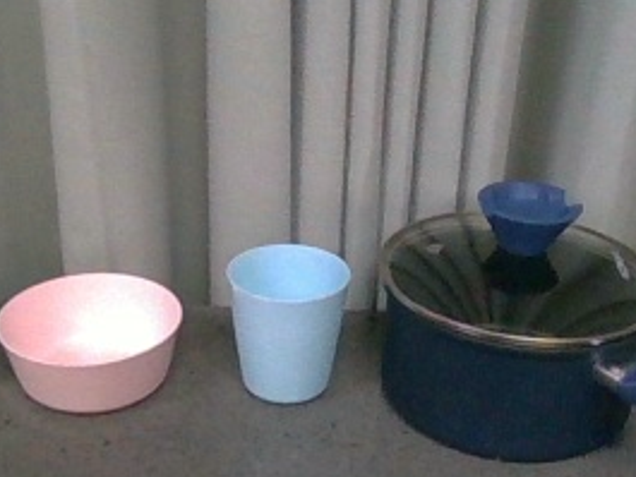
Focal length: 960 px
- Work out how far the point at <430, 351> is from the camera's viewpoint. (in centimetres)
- 54.6 centimetres
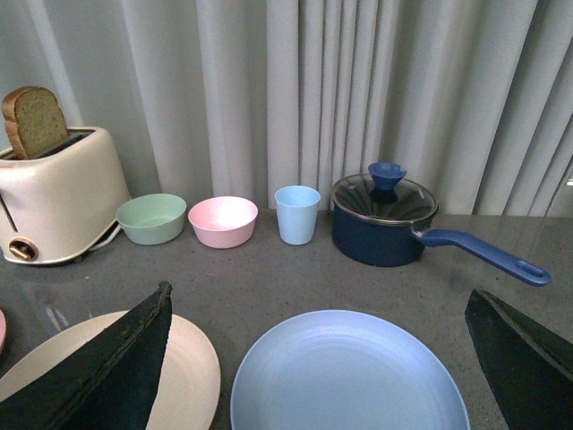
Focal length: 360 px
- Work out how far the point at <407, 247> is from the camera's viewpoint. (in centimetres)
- 54.2 centimetres
